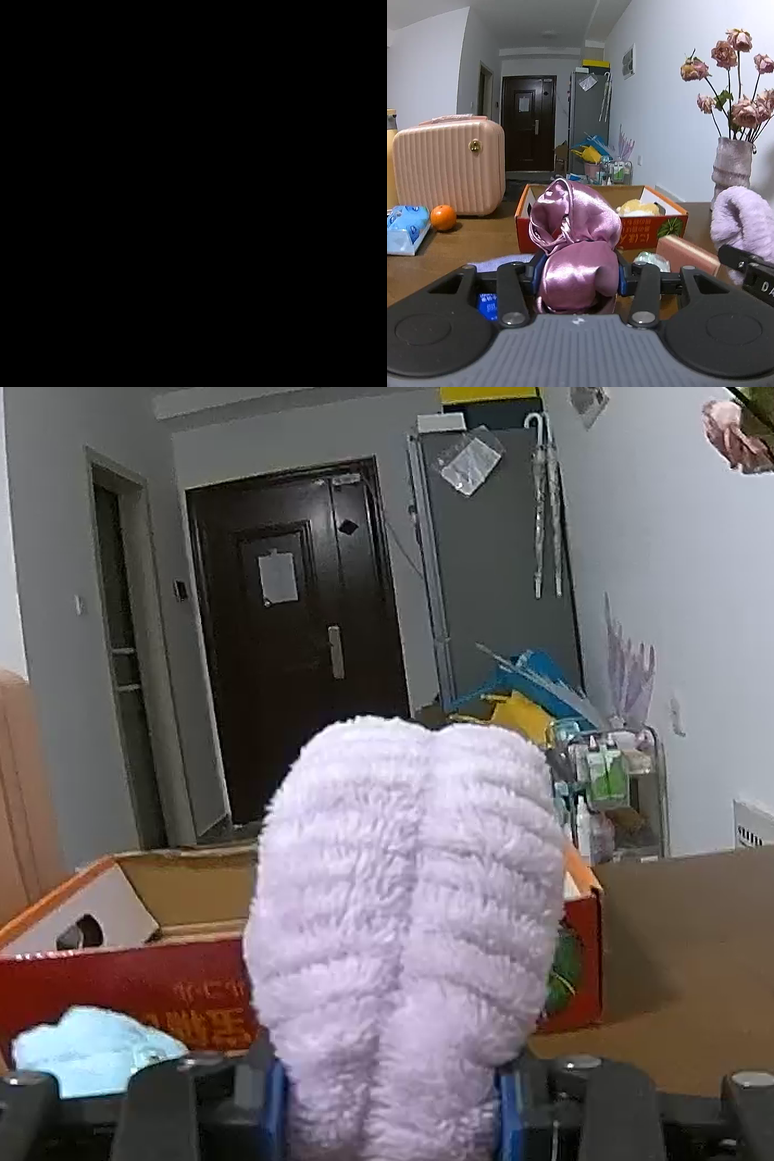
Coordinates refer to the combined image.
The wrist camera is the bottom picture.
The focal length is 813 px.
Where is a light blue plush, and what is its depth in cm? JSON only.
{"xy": [94, 1044], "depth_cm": 33.3}
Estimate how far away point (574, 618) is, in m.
3.016
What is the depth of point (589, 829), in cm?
211.9
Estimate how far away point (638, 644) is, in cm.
214.8
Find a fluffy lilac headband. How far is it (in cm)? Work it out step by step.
Pixel: (402, 922)
Endpoints: (243, 945), (548, 991)
Apparent size = sqrt((548 - 243)**2 + (991 - 945)**2) = 308 px
Real size ~ 4.7 cm
Distance = focal length * real size / apparent size = 813 * 4.7 / 308 = 12.4 cm
